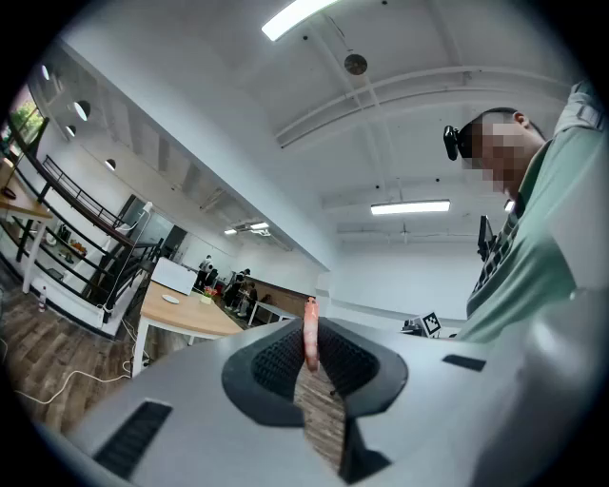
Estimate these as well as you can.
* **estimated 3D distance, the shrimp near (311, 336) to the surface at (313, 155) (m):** 2.80
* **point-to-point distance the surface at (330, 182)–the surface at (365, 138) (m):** 1.10
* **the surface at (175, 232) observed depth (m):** 5.97
